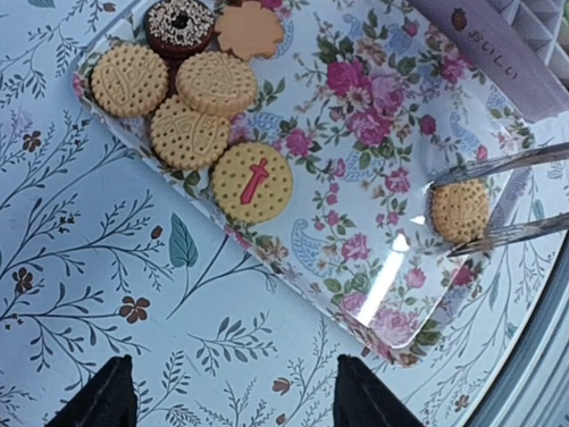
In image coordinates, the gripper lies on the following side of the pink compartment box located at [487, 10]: left.
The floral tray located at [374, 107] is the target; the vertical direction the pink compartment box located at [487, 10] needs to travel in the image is down.
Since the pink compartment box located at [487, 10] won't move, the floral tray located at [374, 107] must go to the right in the image to meet it.
